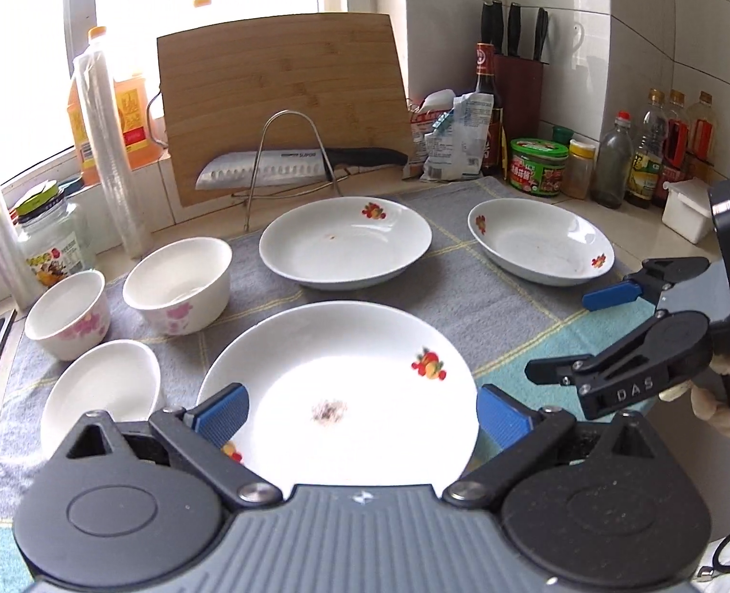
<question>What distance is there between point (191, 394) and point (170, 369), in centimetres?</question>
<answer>The estimated distance from point (170, 369) to point (191, 394) is 3.9 centimetres.</answer>
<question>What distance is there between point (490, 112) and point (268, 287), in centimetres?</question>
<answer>The estimated distance from point (268, 287) to point (490, 112) is 45.6 centimetres.</answer>
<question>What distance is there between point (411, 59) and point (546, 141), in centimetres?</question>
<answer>The estimated distance from point (546, 141) to point (411, 59) is 28.3 centimetres.</answer>
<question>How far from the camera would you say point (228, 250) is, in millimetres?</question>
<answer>Looking through the camera, point (228, 250) is about 323 millimetres away.</answer>
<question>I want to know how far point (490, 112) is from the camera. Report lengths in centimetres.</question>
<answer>Seen from the camera, point (490, 112) lies at a depth of 51.7 centimetres.</answer>
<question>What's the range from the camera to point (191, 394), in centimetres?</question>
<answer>Measured from the camera, point (191, 394) is 26.1 centimetres away.</answer>
